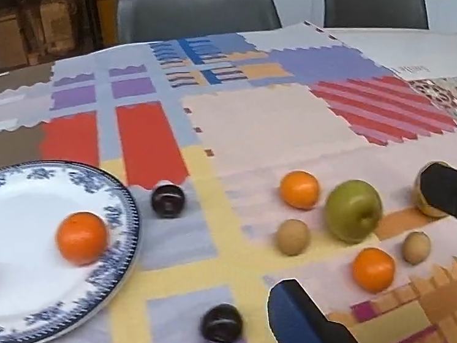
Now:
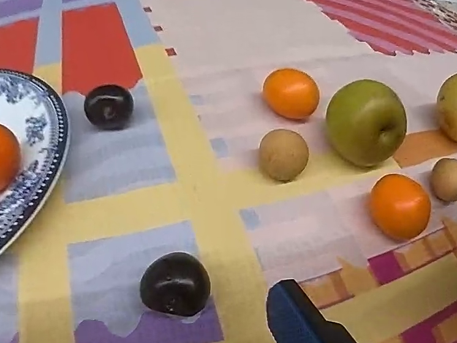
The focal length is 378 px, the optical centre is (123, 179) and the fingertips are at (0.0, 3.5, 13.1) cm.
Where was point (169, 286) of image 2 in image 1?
[218, 324]
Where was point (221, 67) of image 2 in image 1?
[248, 166]
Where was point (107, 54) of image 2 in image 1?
[159, 152]
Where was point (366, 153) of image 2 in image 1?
[351, 233]
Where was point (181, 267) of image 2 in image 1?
[225, 312]
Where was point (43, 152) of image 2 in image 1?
[123, 235]
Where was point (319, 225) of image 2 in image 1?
[317, 284]
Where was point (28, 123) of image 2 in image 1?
[106, 211]
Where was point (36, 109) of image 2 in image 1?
[111, 200]
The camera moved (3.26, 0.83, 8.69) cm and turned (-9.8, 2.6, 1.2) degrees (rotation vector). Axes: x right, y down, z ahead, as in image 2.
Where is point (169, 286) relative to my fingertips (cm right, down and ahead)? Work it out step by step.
In image 1: (218, 324)
Lens distortion: too large to triangulate
Estimated depth: about 13.9 cm
Right of the camera: about 1.7 cm
Down from the camera: about 4.1 cm
From the fingertips = (right, down, depth) - fingertips = (1.7, 4.1, 13.9) - (0.0, 3.5, 13.1) = (1.7, 0.6, 0.8) cm
Between the fingers? maybe
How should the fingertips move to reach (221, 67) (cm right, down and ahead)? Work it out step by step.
In image 1: (248, 166)
Lens distortion: too large to triangulate
Estimated depth: about 27.3 cm
Right of the camera: about 7.5 cm
Down from the camera: about -8.6 cm
From the fingertips = (right, down, depth) - fingertips = (7.5, -8.6, 27.3) - (0.0, 3.5, 13.1) = (7.5, -12.1, 14.2) cm
Between the fingers? no
